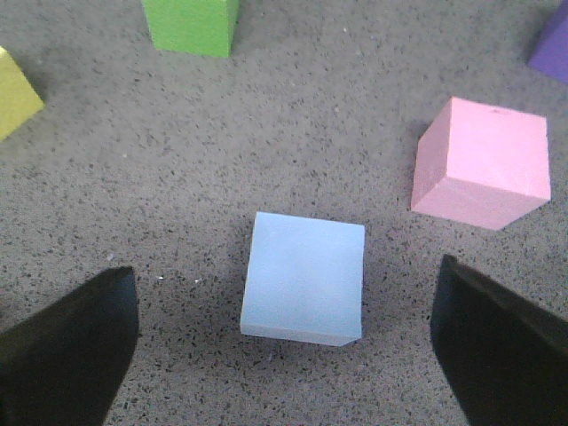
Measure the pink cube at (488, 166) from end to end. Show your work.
True span ≈ 8.4 cm
Opposite edges: (418, 151), (548, 179)
Apparent span = √((548 − 418)² + (179 − 151)²) = 133 px
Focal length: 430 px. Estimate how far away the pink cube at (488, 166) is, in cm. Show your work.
Depth = focal length × true span ÷ apparent span = 430 × 8.4 ÷ 133 = 27.2 cm
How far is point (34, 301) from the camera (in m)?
0.27
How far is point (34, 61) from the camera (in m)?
0.34
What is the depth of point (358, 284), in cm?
22.8
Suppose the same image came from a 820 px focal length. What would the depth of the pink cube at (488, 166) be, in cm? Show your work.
Depth = focal length × true span ÷ apparent span = 820 × 8.4 ÷ 133 = 51.8 cm
